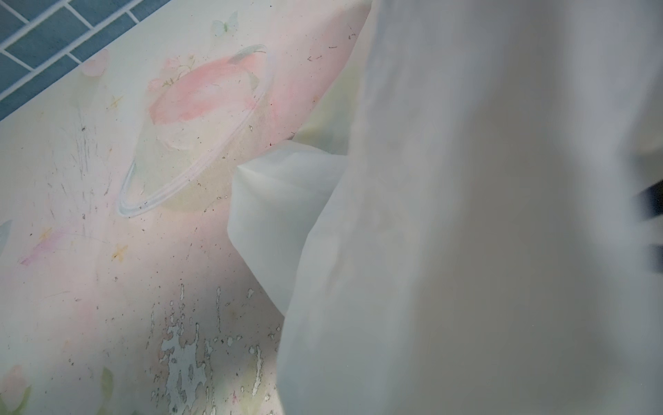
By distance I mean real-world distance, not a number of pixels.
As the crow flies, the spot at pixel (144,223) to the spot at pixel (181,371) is 165 mm.
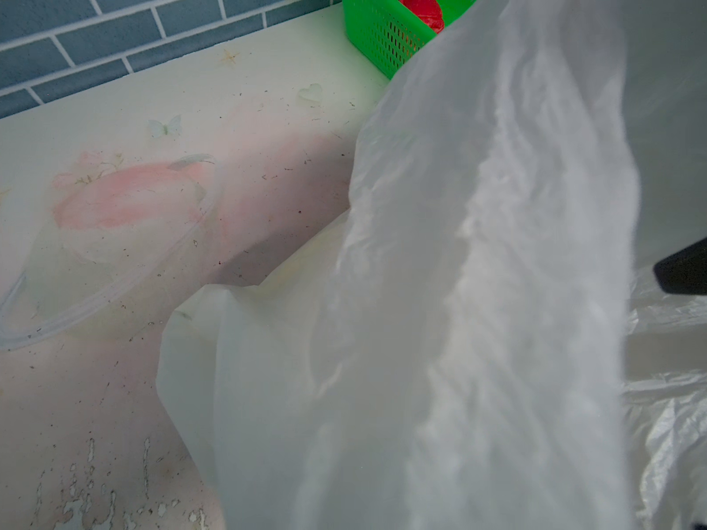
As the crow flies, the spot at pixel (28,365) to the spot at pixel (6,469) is 79 mm.
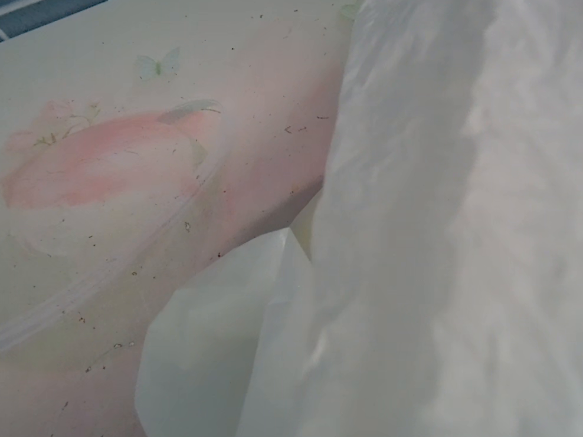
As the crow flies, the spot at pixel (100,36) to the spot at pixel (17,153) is 131 mm.
